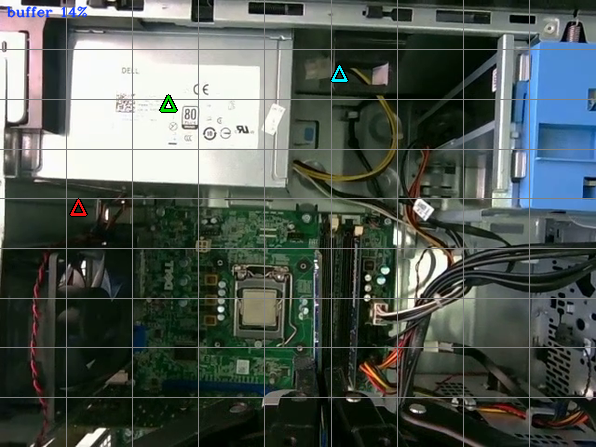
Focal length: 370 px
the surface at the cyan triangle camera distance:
193mm
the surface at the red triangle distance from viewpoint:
255mm
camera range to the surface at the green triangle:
190mm
